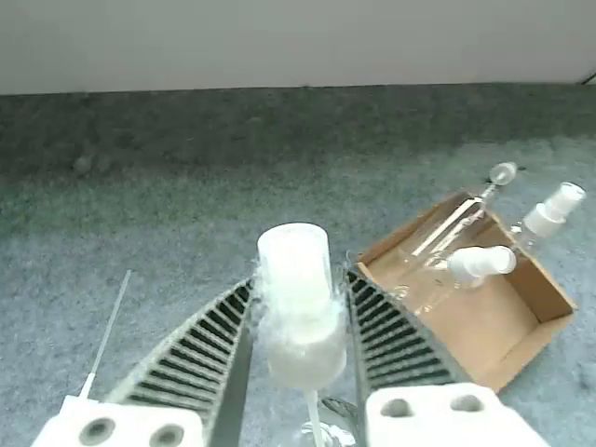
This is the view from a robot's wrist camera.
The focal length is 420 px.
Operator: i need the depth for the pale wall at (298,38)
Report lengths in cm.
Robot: about 43.0 centimetres
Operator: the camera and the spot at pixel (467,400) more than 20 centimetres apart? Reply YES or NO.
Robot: NO
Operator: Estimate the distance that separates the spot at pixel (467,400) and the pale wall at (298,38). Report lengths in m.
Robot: about 0.416 metres
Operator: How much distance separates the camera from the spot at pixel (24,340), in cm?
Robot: about 33.1 centimetres
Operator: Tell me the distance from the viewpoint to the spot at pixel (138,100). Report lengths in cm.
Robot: about 44.6 centimetres
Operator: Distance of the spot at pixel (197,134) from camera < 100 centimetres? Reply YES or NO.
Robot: YES
